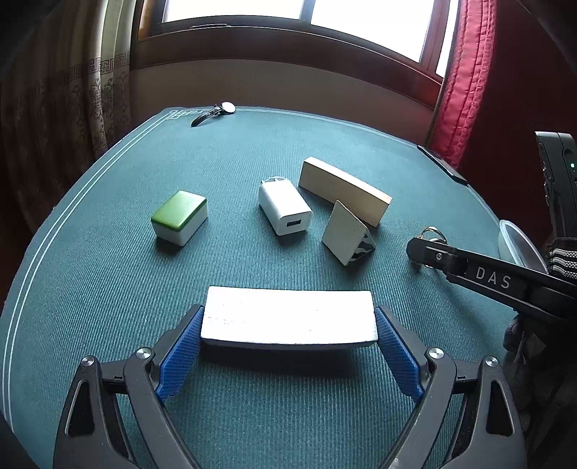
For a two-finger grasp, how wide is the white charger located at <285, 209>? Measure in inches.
Around 1.2 in
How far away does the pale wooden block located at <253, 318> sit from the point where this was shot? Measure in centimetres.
Around 10.3 cm
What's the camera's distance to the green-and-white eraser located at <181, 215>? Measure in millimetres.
Around 141 mm
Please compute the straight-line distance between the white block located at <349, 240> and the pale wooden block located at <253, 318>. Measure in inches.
Around 3.3 in
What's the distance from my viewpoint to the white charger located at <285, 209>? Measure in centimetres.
Around 16.0 cm
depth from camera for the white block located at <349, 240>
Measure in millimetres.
Around 147 mm
